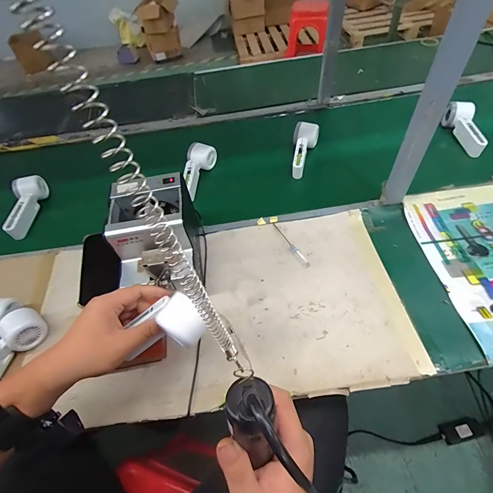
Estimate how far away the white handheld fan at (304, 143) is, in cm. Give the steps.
Opposite edges: (308, 122), (297, 179)
True size across the line of sight: about 14.3 cm
Size in the image = sqrt((308 - 297)^2 + (179 - 122)^2) = 58 px
Focal length: about 290 px
Distance = focal length * true size / size in the image = 290 * 14.3 / 58 = 71.5 cm
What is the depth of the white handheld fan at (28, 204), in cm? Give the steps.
Opposite edges: (38, 175), (5, 232)
True size across the line of sight: about 15.7 cm
Size in the image = sqrt((38 - 5)^2 + (232 - 175)^2) = 66 px
Distance = focal length * true size / size in the image = 290 * 15.7 / 66 = 69.0 cm
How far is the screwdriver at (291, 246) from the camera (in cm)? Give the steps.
Opposite edges: (271, 224), (308, 267)
True size across the line of sight: about 11.3 cm
Size in the image = sqrt((308 - 271)^2 + (267 - 224)^2) = 57 px
Distance = focal length * true size / size in the image = 290 * 11.3 / 57 = 57.5 cm
